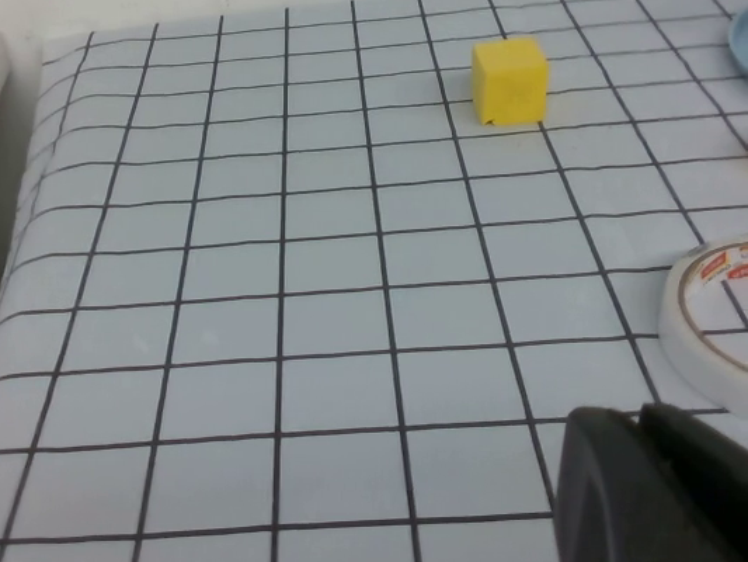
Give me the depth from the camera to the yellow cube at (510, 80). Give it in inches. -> approx. 19.0 in
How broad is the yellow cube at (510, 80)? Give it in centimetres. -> approx. 4.4 cm
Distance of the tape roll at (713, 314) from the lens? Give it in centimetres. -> approx. 36.8 cm
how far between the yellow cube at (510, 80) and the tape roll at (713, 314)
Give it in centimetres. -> approx. 17.7 cm
